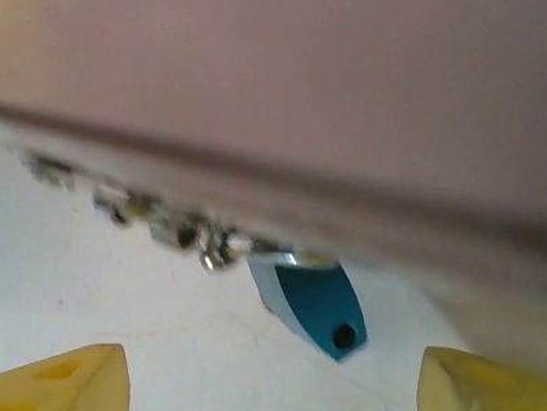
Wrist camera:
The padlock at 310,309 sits 9.3 cm from the camera.
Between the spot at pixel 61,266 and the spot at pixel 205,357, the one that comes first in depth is the spot at pixel 205,357.
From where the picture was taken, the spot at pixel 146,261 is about 15.7 cm away.
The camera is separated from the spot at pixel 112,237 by 16.9 cm.
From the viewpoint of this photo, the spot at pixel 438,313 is 10.6 cm away.
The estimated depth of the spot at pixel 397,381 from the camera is 10.8 cm.
